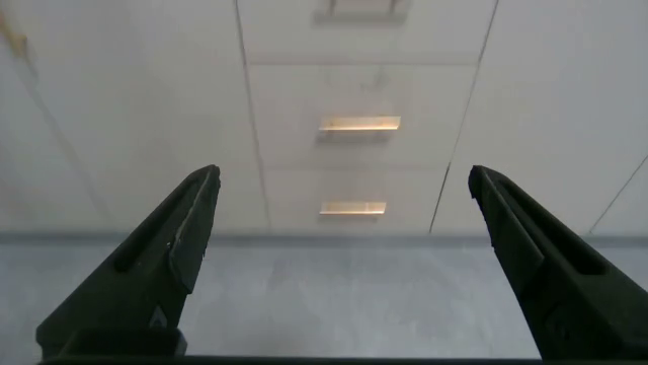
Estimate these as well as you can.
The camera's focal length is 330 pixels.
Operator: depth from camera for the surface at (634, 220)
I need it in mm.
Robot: around 846 millimetres
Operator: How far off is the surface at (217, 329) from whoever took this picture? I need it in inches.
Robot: around 28.8 inches
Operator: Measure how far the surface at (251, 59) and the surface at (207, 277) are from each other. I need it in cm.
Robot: around 53.3 centimetres
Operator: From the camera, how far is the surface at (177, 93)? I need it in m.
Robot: around 0.591 metres
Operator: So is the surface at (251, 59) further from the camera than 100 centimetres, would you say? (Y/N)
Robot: N
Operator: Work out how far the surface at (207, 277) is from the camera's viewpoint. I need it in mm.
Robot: around 805 millimetres
